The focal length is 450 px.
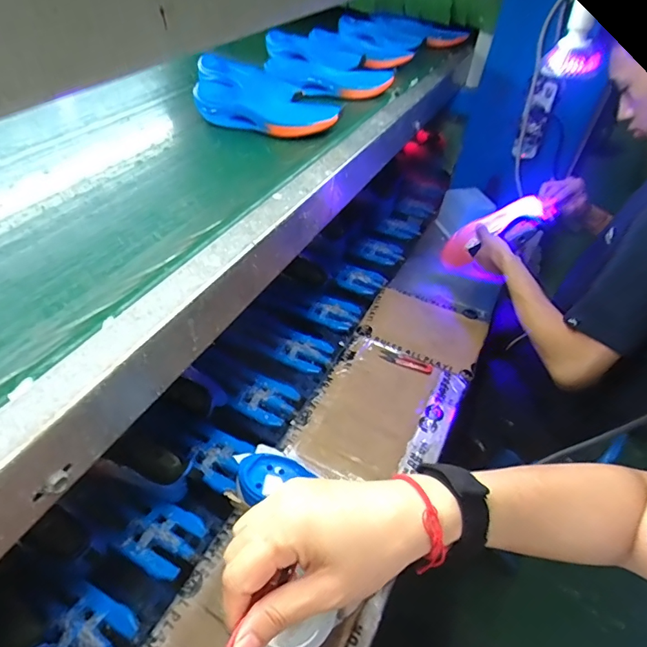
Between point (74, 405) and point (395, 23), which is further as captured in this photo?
point (395, 23)

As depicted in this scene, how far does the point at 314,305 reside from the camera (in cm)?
102.9

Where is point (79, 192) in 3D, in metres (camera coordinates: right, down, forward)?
(-0.294, -0.157, 0.541)

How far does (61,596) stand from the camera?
593 millimetres

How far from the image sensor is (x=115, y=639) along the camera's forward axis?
56.5 cm

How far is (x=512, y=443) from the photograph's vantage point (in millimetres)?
985

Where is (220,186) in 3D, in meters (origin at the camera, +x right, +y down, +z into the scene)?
(-0.130, -0.172, 0.568)

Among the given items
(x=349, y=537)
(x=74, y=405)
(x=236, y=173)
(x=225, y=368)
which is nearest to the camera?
(x=349, y=537)

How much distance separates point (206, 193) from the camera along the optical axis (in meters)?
0.56

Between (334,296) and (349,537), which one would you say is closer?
(349,537)

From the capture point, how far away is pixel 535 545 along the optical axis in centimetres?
30.7

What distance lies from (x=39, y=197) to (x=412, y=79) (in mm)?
762

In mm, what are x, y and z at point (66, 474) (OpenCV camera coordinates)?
(-198, 117, 346)

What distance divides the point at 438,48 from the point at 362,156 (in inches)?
29.46

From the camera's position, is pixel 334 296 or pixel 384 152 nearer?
pixel 384 152

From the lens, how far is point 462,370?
876mm

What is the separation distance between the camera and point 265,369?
1102mm

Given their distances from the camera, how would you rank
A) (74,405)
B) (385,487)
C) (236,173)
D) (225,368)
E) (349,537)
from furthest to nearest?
(225,368)
(236,173)
(74,405)
(385,487)
(349,537)

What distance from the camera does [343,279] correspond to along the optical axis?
110.6 centimetres

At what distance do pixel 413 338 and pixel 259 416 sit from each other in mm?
344

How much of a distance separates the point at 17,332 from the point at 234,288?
7.72 inches

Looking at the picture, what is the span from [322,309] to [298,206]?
1.556ft

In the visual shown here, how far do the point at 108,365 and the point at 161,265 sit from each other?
129 millimetres
